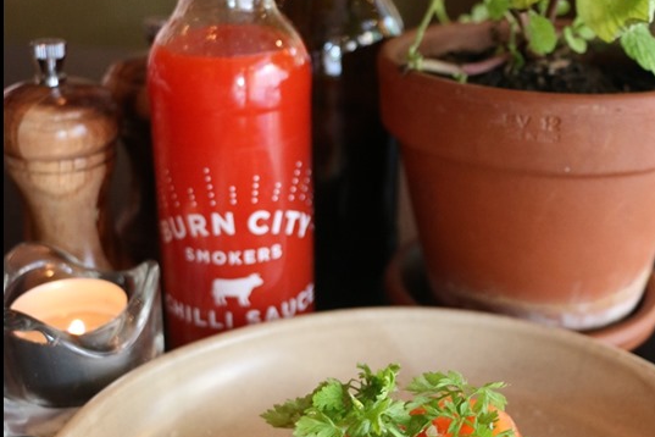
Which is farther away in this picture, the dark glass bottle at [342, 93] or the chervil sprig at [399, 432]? That's the dark glass bottle.
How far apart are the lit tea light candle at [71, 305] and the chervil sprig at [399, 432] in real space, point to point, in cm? I get 15.1 cm.
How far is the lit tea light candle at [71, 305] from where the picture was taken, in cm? Estimated at 53.2 cm.
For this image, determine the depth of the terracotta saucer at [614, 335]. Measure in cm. Around 56.5 cm.
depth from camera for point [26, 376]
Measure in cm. It's 49.2 cm away.
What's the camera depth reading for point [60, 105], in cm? Estimated at 53.1 cm.
